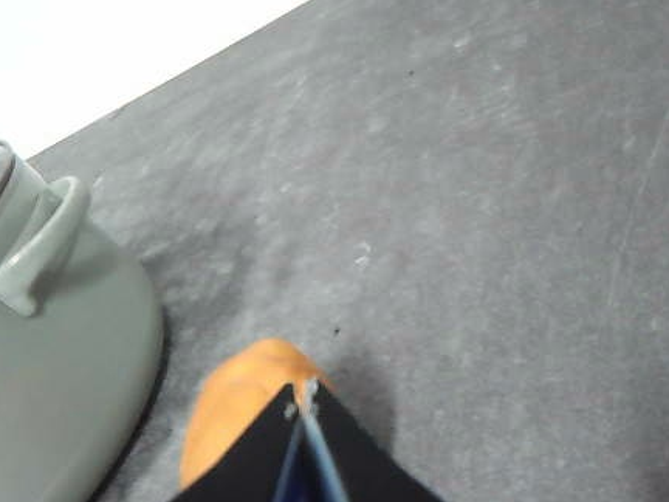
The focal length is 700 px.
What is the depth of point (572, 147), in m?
0.344
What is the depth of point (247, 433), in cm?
10.6
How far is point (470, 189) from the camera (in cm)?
36.7
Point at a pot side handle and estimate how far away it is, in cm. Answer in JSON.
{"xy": [14, 279], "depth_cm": 30.4}
